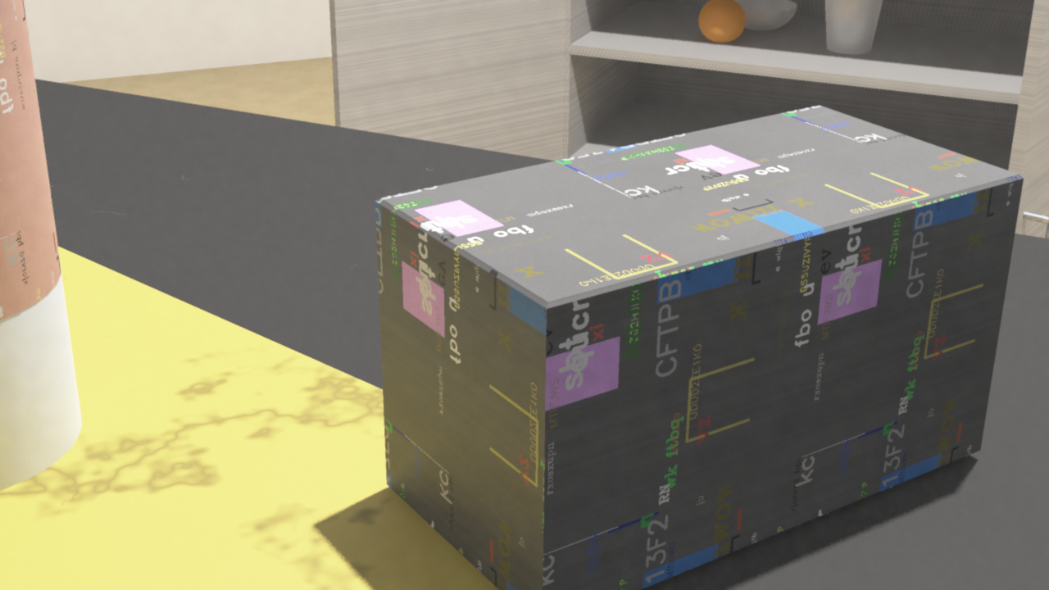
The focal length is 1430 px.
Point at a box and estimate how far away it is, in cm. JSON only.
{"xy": [686, 342], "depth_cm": 26.7}
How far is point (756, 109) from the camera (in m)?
2.173
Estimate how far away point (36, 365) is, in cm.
31.8
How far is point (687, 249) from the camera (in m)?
0.268
